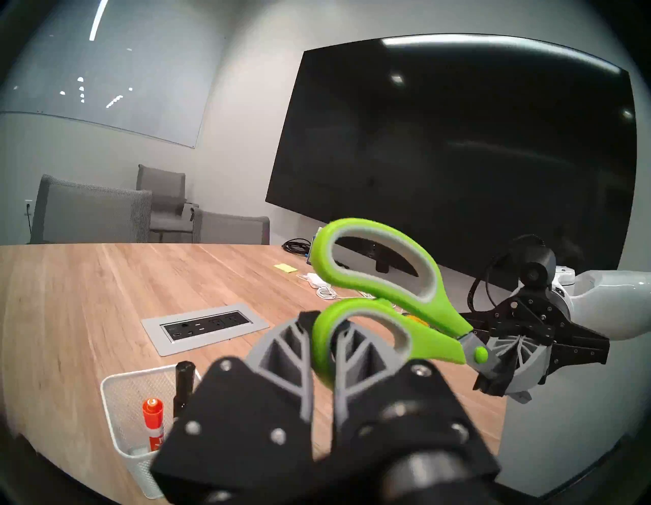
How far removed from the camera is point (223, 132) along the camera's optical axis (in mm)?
2068

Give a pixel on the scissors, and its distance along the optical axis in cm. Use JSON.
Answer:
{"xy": [444, 303], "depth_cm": 12.8}

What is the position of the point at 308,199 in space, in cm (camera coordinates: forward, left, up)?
(133.1, 8.2, 27.9)

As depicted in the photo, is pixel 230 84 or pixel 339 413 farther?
pixel 230 84

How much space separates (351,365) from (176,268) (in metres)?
0.79

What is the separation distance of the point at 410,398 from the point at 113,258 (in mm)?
862

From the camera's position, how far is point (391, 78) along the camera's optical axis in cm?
105.2

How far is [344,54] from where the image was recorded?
3.954ft

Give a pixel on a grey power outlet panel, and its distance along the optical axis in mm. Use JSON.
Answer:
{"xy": [204, 328], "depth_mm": 491}

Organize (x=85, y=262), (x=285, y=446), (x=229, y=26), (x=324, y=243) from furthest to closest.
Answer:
(x=229, y=26) → (x=85, y=262) → (x=324, y=243) → (x=285, y=446)

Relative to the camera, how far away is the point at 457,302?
100.9cm

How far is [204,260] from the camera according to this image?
855 millimetres

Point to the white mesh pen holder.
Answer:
(119, 405)

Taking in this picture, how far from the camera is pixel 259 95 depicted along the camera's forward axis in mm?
1795

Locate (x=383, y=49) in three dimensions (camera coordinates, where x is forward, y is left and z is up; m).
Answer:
(1.077, -0.286, 0.977)

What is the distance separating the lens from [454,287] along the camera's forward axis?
1.02 m

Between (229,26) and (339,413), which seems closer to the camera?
(339,413)

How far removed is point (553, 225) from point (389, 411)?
1.01 m

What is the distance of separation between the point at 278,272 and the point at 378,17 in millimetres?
1536

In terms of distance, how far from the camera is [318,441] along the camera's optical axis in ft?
1.04
